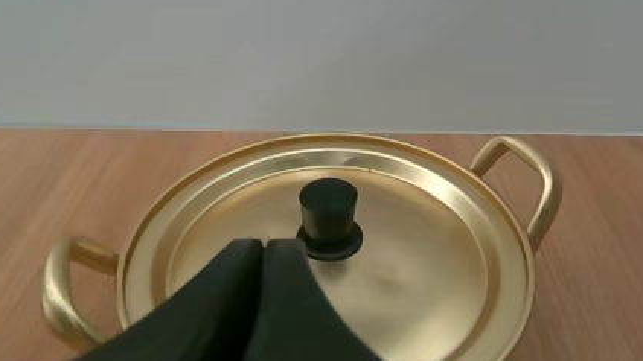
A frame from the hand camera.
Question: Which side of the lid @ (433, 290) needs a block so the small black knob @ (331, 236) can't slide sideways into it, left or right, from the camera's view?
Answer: Left

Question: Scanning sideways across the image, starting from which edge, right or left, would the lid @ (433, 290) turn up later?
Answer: Left

